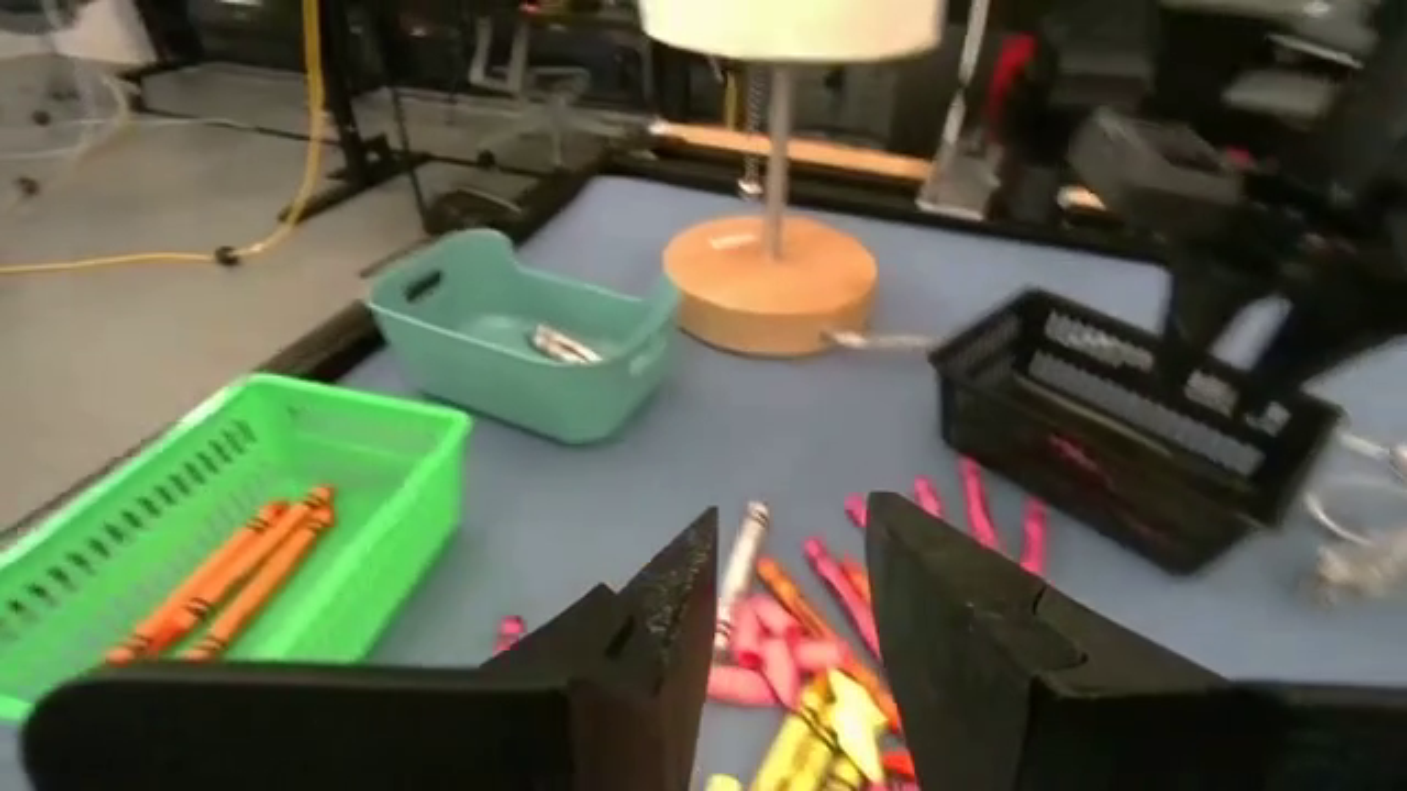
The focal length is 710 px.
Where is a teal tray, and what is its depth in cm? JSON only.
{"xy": [528, 330], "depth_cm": 44.4}
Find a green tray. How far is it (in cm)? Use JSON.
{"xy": [220, 528], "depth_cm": 30.3}
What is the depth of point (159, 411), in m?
1.651
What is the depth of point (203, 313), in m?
1.998
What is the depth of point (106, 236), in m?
2.377
